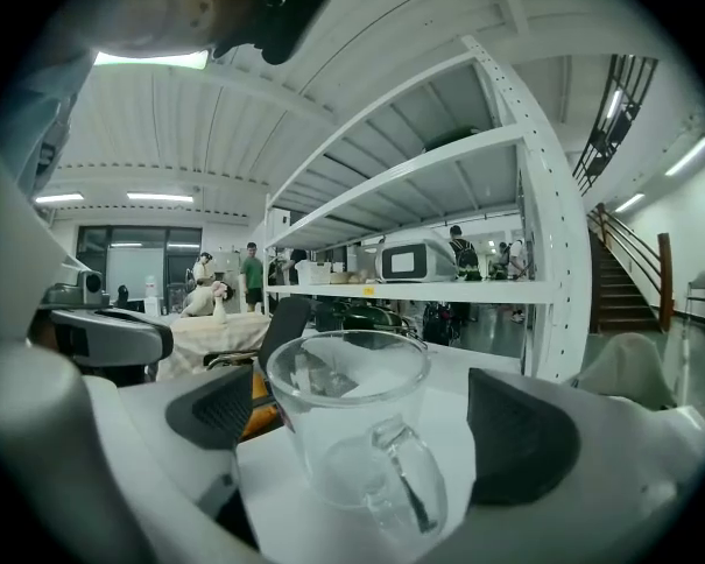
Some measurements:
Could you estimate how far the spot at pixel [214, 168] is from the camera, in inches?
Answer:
The spot at pixel [214, 168] sits about 80.1 in away.
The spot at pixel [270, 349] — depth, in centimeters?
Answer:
It's about 78.5 cm away.
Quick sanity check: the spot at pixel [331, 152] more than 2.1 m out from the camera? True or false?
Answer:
False.
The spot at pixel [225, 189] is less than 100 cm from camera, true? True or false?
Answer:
False.
